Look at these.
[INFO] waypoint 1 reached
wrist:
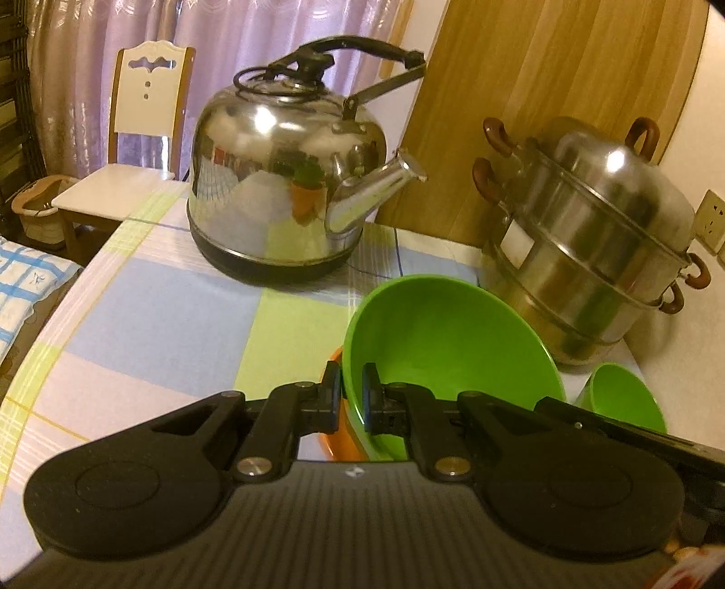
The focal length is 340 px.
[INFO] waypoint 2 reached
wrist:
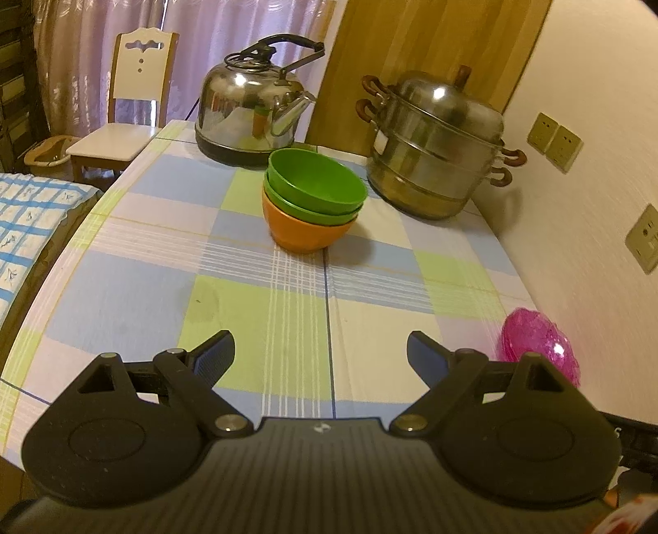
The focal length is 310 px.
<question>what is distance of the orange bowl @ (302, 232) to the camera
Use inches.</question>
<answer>about 16.4 inches</answer>
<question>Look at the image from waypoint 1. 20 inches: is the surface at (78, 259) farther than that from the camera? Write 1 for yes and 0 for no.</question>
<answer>1</answer>
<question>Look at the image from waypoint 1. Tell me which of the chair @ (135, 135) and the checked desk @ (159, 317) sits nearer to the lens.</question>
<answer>the checked desk</answer>
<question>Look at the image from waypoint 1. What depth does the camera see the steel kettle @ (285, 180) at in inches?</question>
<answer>about 11.7 inches</answer>
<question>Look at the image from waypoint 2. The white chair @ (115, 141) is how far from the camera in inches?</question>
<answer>about 45.7 inches</answer>
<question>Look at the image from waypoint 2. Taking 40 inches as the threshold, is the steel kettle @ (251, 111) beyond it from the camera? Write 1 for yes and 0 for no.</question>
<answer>0</answer>
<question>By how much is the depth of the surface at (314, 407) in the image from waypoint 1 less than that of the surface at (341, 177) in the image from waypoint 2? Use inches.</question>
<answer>15.2 inches</answer>
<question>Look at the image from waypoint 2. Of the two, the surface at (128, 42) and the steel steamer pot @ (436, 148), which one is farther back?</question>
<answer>the surface at (128, 42)</answer>
